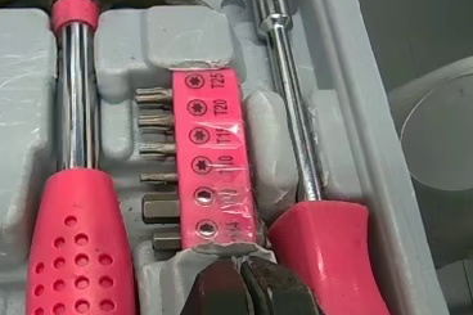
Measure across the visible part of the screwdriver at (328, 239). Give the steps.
Actual size ≈ 2.0 cm
Opposite edges: (278, 257), (365, 226)
Apparent size = sqrt((365 - 278)^2 + (257 - 226)^2) = 92 px
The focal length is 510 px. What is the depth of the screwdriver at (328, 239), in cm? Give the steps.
Depth = focal length * actual size / apparent size = 510 * 2.0 / 92 = 11.1 cm
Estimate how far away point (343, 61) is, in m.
0.129
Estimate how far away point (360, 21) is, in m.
0.135
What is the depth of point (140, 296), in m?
0.101
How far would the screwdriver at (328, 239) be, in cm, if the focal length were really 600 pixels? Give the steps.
Depth = focal length * actual size / apparent size = 600 * 2.0 / 92 = 13.0 cm
